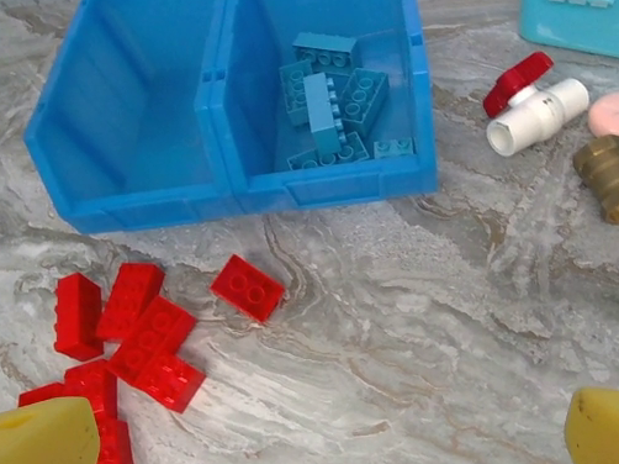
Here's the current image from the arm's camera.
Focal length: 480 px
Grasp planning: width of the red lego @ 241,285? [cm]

approximately 3.2 cm

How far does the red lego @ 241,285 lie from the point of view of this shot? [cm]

approximately 36.4 cm

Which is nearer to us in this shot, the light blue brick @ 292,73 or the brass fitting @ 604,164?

the brass fitting

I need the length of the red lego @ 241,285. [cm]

approximately 4.8 cm

